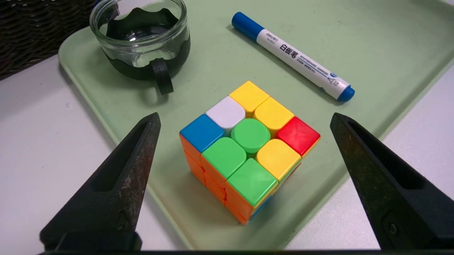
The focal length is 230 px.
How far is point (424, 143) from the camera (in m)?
0.190
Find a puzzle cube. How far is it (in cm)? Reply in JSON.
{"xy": [248, 142], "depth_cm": 12.0}
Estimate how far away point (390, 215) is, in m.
0.076
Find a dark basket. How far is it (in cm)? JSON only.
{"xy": [38, 21], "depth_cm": 19.6}
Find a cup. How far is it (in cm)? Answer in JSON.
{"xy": [139, 27], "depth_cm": 22.1}
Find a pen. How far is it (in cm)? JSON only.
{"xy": [335, 86], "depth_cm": 19.5}
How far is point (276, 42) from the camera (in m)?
0.221
